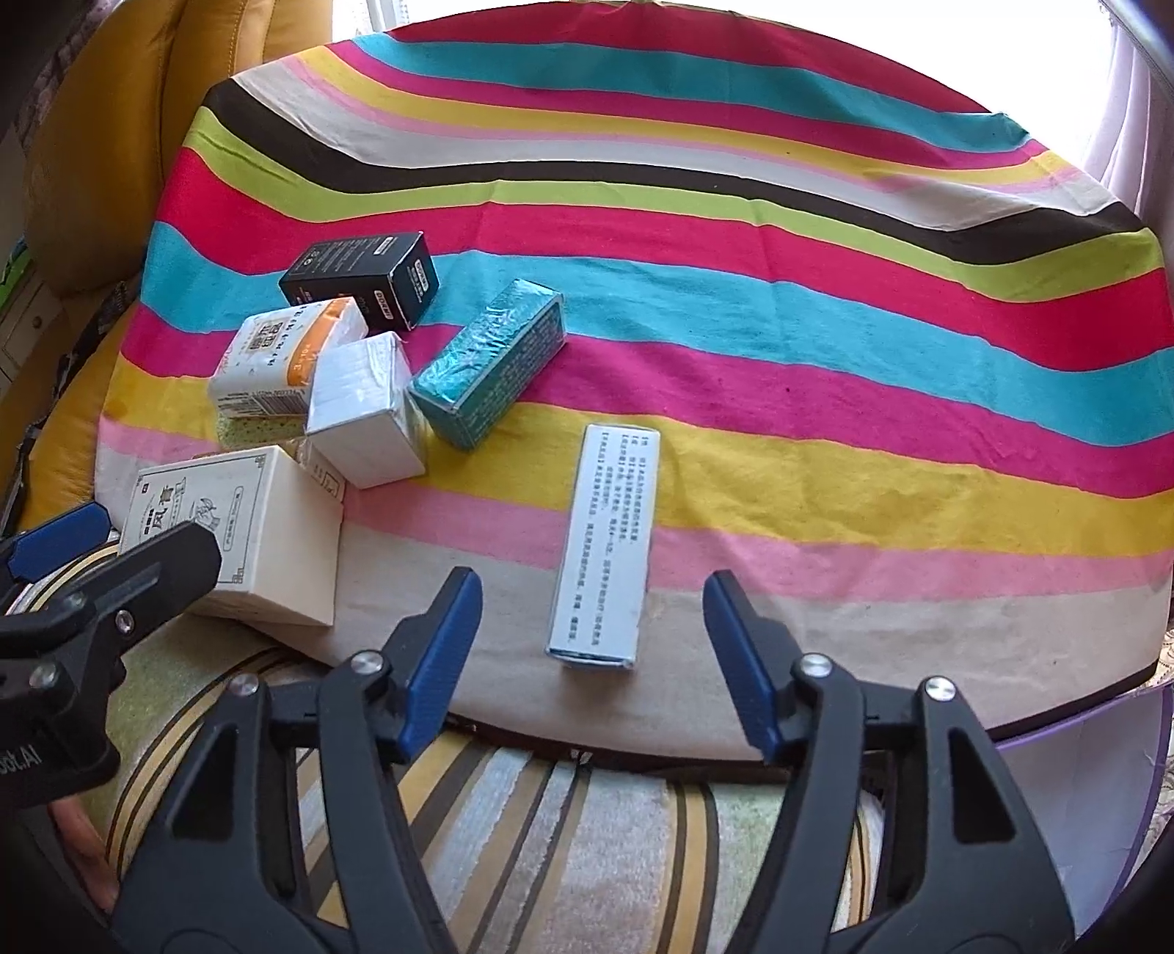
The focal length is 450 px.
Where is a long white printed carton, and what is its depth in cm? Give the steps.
Location: (604, 539)
Endpoints: (566, 539), (649, 551)
Size in the image = sqrt((649 - 566)**2 + (551 - 539)**2) = 84 px
Real size ~ 2.3 cm
Distance = focal length * real size / size in the image = 450 * 2.3 / 84 = 12.3 cm
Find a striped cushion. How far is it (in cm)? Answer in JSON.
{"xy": [587, 843], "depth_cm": 9.2}
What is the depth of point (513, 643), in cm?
14.1
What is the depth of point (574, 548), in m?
0.123
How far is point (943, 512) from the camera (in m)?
0.156
